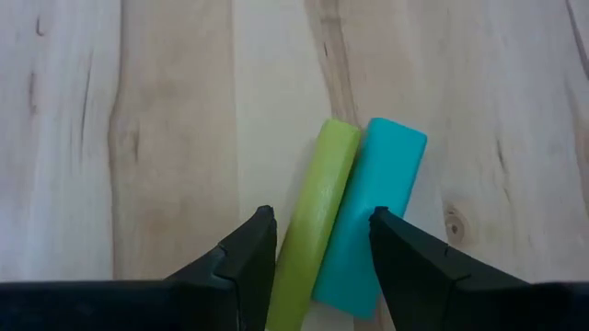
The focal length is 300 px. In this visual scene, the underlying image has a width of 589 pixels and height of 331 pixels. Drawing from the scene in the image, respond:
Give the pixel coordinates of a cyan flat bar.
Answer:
(366, 195)

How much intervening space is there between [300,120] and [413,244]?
0.079 meters

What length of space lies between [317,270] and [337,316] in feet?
0.081

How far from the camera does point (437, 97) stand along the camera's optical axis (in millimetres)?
141

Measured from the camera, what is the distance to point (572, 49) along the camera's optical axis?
0.149 meters

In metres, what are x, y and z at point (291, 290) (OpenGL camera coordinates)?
(-0.002, -0.043, -0.106)

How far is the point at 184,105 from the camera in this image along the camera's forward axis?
137mm

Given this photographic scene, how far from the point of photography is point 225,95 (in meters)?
0.139

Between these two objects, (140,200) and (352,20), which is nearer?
(140,200)

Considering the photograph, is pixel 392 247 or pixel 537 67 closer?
pixel 392 247

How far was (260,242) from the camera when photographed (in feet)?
0.251

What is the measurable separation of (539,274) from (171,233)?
15.5 cm

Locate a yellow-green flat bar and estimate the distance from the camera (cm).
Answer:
(312, 221), 10.9 cm

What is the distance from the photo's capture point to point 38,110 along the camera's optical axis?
0.442ft

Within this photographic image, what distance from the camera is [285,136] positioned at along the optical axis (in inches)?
5.31

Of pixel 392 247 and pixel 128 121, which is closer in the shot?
pixel 392 247

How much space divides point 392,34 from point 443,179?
3.01 inches

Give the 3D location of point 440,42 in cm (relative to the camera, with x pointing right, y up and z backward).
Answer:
(7.2, 6.3, -14.8)

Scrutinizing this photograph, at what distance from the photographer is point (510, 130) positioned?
0.138 metres
